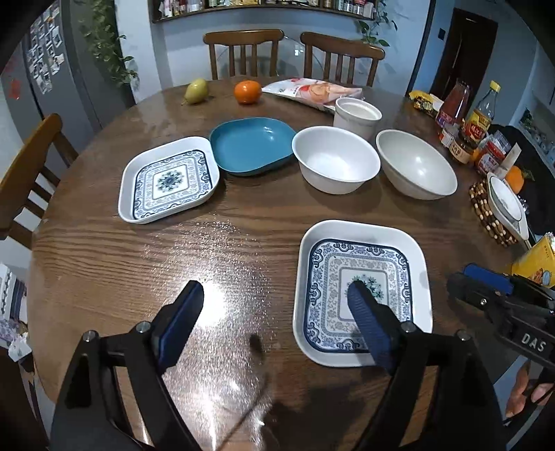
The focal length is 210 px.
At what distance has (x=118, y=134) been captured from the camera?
1.206 feet

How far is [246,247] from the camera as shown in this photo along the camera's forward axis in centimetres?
22.5

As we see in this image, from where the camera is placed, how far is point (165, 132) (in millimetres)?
354

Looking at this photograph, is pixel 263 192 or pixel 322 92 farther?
pixel 322 92

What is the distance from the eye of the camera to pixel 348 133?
27.6 cm

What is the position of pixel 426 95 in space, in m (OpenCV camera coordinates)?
(0.487, -0.433, 0.472)

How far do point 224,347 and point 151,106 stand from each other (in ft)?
1.981

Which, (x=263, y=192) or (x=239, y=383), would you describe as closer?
(x=239, y=383)

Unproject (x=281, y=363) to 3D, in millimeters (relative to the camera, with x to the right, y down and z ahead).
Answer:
(2, 121, 161)

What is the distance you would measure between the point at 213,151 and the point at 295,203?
0.142m

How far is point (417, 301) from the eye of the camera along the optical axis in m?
0.186

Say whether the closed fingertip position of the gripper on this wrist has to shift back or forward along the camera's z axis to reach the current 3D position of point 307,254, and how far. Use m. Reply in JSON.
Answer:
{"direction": "forward", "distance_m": 0.084}

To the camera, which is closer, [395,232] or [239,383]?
[239,383]

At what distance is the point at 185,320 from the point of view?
0.281 feet

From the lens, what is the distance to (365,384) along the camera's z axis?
5.79 inches

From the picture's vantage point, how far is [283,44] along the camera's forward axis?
0.986 meters

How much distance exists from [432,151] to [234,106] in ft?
1.334

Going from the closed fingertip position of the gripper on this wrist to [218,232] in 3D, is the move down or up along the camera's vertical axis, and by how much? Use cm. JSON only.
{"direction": "up", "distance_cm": 2.9}

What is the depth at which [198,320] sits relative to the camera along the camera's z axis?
0.587ft

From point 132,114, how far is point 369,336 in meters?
0.669

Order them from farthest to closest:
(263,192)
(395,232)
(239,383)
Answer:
(263,192), (395,232), (239,383)

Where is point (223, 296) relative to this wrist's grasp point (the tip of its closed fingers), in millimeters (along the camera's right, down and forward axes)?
(-53, 33, 64)

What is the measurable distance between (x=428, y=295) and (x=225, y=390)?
0.221 meters

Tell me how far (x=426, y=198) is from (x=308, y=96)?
31.1 cm

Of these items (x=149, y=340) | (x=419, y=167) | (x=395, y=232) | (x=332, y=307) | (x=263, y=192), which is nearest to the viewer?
(x=149, y=340)

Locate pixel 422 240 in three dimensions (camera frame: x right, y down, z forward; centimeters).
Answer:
(19.3, 1.9, 23.8)

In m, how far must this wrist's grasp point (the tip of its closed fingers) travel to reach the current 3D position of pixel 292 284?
0.079
